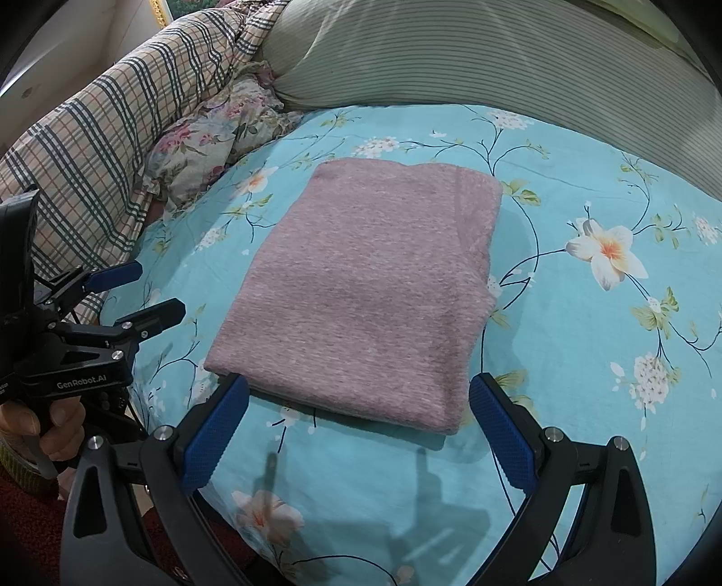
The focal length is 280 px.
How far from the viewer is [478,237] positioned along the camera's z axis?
0.663 ft

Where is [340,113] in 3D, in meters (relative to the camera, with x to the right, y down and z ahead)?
(-0.039, -0.417, 0.509)

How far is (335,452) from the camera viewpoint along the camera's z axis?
18.2 centimetres

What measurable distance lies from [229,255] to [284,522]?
1.083 feet

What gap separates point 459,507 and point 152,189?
2.564 ft

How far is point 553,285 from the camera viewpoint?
218 millimetres

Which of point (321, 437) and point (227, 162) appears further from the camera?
point (227, 162)

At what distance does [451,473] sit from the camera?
0.155 metres

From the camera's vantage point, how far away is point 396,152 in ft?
1.286

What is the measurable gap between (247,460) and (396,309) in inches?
6.72

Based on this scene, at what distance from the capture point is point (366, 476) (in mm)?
167

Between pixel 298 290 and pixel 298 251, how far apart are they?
0.041m

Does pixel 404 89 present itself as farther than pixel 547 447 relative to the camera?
Yes

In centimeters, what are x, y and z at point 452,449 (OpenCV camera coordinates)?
(6.5, 10.1, 16.5)

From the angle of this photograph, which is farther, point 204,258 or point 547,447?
point 204,258

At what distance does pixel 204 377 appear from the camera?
0.243 meters

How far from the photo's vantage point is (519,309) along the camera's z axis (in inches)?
8.42

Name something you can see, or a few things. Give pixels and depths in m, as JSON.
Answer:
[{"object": "bed", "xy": [586, 360], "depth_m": 0.166}, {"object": "folded garment", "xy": [361, 293], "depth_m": 0.212}]
